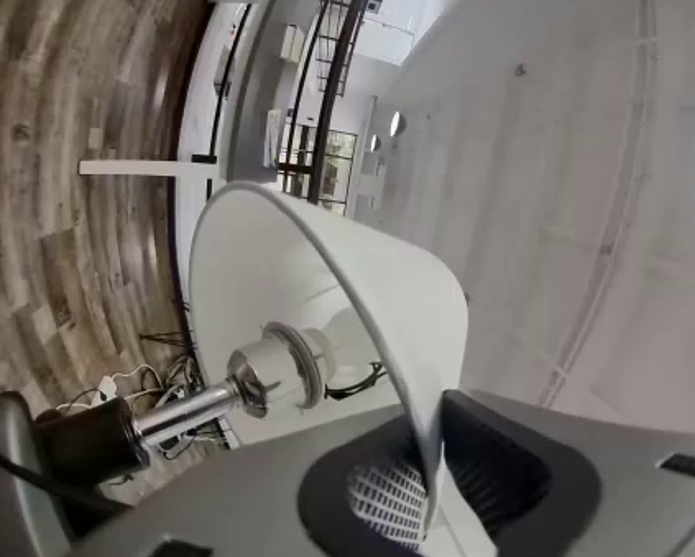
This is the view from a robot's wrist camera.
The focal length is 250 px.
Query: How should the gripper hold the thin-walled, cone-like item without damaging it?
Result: Grip its rim gently and avoid squeezing hard, so the thin wall doesn't bend or dent.
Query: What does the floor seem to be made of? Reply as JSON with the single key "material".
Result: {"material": "wood or wood-look planks"}
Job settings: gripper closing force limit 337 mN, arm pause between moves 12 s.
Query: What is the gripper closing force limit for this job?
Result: 337 mN
Query: What's the difference between how far point (488, 211) is and how far the spot at pixel (322, 350) is from the camera?
Result: About 2.60 m.
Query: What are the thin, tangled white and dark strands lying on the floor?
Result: Cables or cords
Query: Give me the depth of point (536, 298).
Result: About 2.11 m.
Query: Please tell me whether point (235, 311) or point (237, 102) is farther from the camera.
Result: Point (237, 102).
